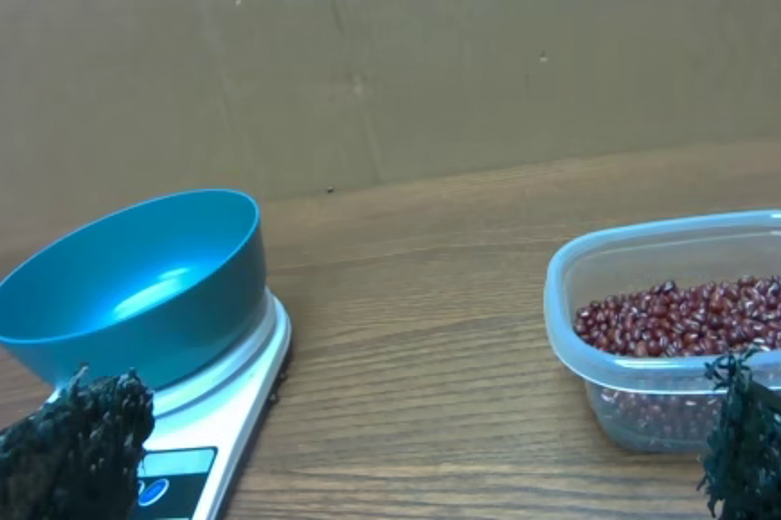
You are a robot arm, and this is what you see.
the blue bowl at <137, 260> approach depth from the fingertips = 30 centimeters.
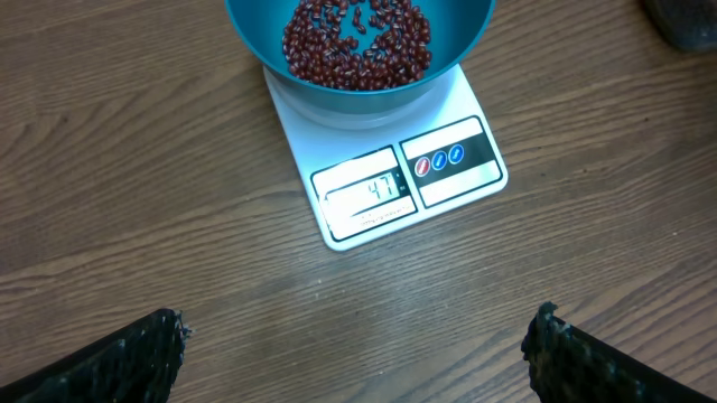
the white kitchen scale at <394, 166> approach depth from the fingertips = 19 centimeters.
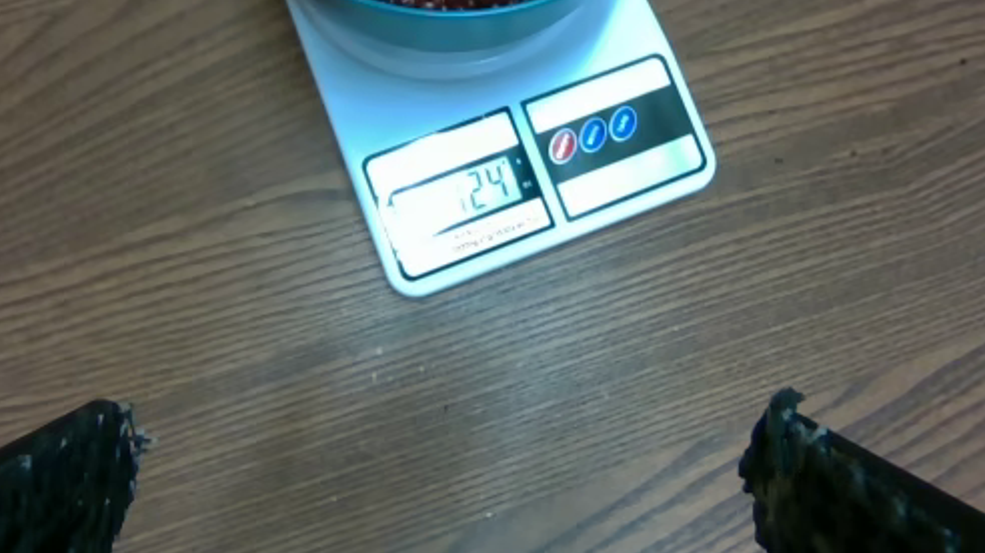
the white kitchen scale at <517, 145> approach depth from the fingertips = 19 centimeters.
